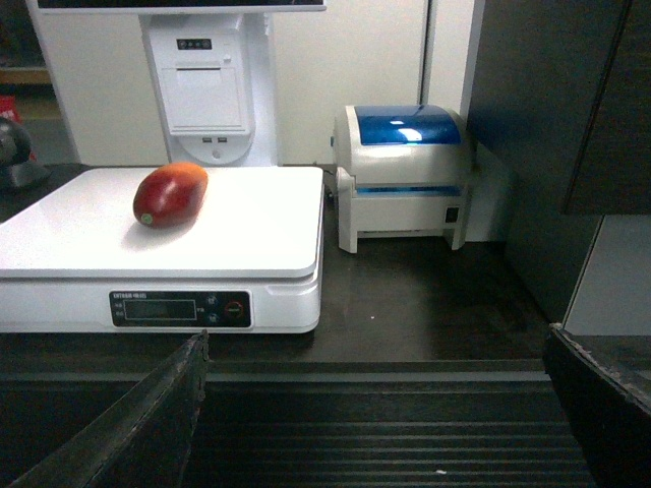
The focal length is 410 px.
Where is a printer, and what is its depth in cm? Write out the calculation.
Pixel: (404, 173)
Edges: (335, 179), (474, 177)
Span in the image = √((474 - 335)² + (179 - 177)²) = 139 px
True span ≈ 17.4 cm
Depth = focal length · true span / span in the image = 410 · 17.4 / 139 = 51.3 cm
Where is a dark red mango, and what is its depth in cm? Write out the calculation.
Pixel: (170, 194)
Edges: (139, 187), (203, 203)
Span in the image = √((203 - 139)² + (203 - 187)²) = 66 px
True span ≈ 6.4 cm
Depth = focal length · true span / span in the image = 410 · 6.4 / 66 = 39.8 cm
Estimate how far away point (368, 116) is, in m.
0.536
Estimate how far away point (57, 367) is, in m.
0.384
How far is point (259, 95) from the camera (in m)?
0.631
